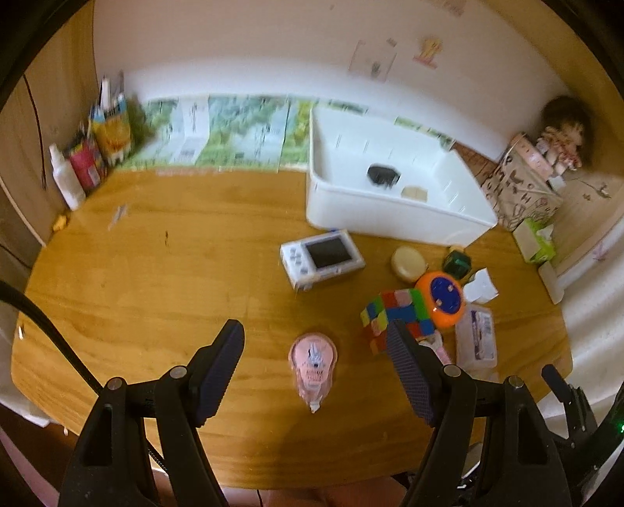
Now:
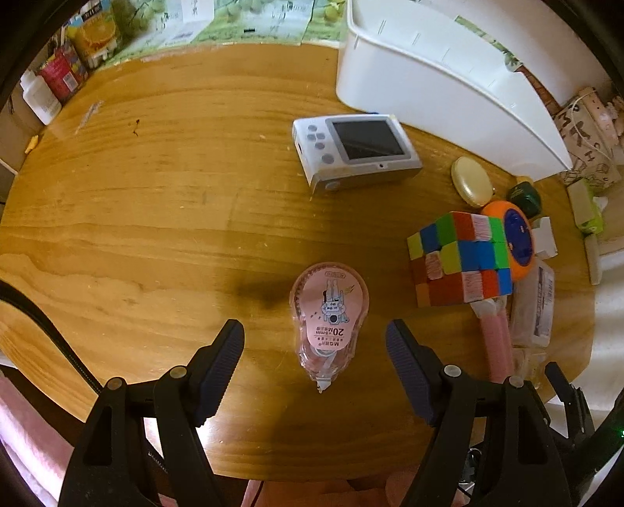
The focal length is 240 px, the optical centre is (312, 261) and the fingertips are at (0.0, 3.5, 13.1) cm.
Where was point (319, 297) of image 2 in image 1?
[306, 353]
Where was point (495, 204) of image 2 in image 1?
[424, 277]
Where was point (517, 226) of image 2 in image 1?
[444, 287]
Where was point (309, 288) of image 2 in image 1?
[299, 349]
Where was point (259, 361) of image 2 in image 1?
[271, 397]
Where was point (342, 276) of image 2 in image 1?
[318, 340]
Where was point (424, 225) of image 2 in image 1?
[368, 303]
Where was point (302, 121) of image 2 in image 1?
[286, 246]
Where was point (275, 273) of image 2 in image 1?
[277, 343]
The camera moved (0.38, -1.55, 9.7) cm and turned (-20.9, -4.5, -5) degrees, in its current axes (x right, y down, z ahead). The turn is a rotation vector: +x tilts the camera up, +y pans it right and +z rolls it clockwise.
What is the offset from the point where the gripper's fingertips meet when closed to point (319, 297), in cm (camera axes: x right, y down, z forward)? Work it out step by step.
Match in image 1: (306, 353)
Lens distortion: too large to triangulate
Depth ≈ 13.5 cm
Right of the camera = (x − centre x) × depth ÷ focal length = (319 − 312) × 13.5 ÷ 240 = 0.4 cm
Down from the camera = (y − centre y) × depth ÷ focal length = (297 − 261) × 13.5 ÷ 240 = 2.0 cm
From the fingertips = (right, down, depth) − fingertips = (0.4, 2.0, 13.5) − (0.0, 3.5, 13.1) = (0.4, -1.5, 0.4) cm
Would closing now pinch that exact spot? maybe
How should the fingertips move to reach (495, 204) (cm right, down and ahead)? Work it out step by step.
Match in image 1: (424, 277)
Lens distortion: too large to triangulate
Depth ≈ 16.0 cm
Right of the camera ≈ 16.0 cm
Down from the camera ≈ -4.9 cm
From the fingertips = (right, down, depth) − fingertips = (16.0, -4.9, 16.0) − (0.0, 3.5, 13.1) = (16.0, -8.4, 2.9) cm
Would closing now pinch that exact spot? no
